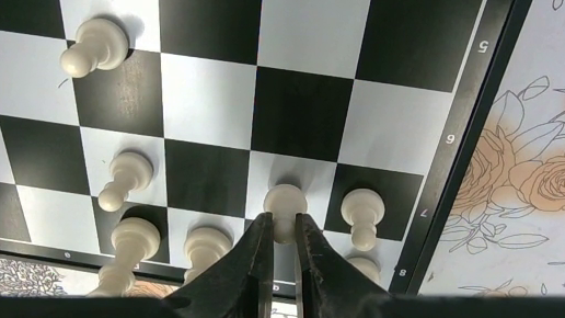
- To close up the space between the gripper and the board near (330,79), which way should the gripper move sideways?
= right
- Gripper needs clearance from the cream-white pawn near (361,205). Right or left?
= left
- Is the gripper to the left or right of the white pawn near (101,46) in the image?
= right
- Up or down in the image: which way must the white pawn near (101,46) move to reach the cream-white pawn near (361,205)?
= down
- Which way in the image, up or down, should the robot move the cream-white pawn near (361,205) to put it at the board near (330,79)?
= up
